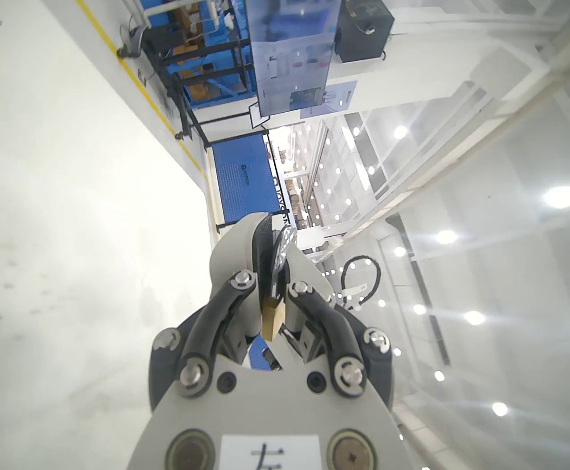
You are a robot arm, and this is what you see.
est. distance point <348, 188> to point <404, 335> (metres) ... 5.6
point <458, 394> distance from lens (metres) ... 5.7
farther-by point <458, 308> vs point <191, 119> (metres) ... 3.0
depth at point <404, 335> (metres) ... 7.2
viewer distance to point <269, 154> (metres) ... 3.5
